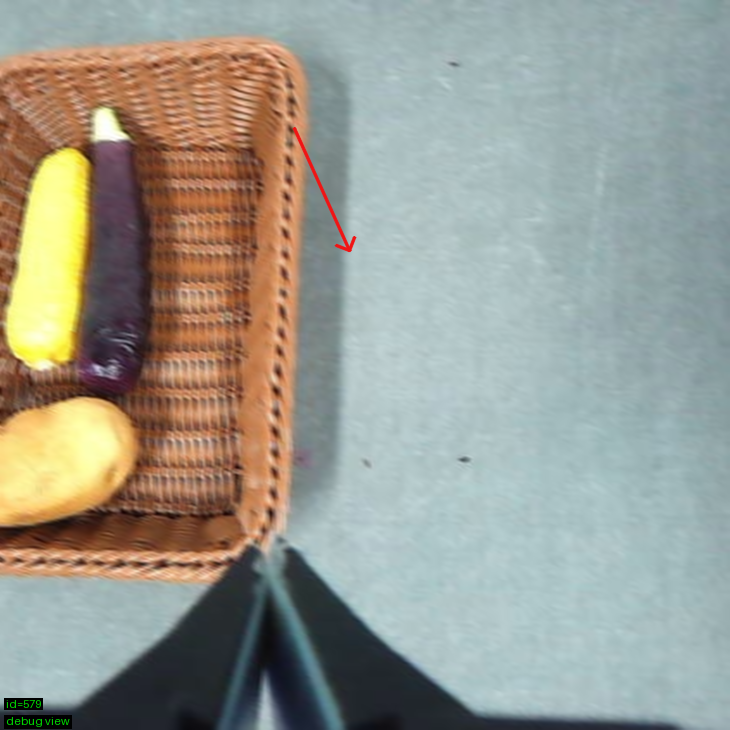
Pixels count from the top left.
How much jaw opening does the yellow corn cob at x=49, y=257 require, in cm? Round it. Approximately 4 cm.
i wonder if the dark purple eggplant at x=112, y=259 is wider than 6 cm No.
